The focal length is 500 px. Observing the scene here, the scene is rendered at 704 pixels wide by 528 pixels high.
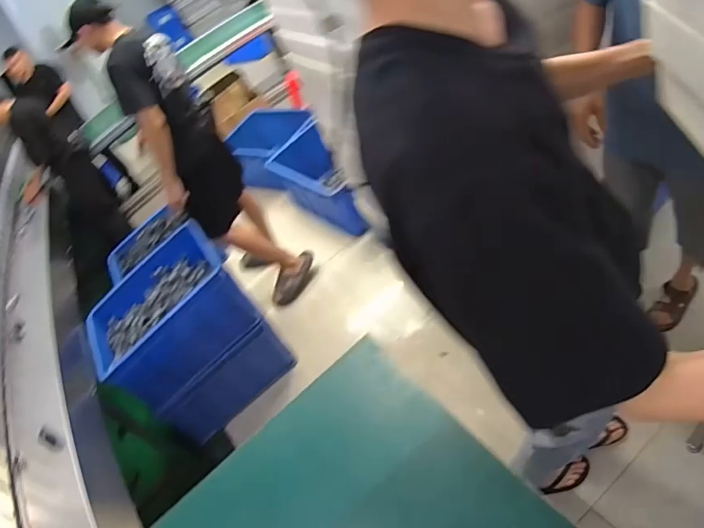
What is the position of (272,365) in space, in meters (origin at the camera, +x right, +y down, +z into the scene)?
(-0.305, 0.375, 1.844)

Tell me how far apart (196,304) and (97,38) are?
38.37 inches

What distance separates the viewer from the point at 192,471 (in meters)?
1.86

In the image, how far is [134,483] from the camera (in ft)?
5.82

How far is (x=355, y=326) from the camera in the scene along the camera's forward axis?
1908 mm

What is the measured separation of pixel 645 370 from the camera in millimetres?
346

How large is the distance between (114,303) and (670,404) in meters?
1.83

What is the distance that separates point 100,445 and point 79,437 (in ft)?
0.26

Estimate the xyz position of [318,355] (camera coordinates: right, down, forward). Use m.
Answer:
(-0.132, 0.344, 1.875)

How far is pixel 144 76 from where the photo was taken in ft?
4.78

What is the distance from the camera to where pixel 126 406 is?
1.63 metres

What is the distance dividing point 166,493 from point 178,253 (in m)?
0.99

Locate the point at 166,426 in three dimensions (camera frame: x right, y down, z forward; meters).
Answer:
(-0.720, 0.594, 1.732)

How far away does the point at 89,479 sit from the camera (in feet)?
3.81

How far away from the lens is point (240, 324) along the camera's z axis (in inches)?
66.32

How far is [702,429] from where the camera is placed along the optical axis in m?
1.09
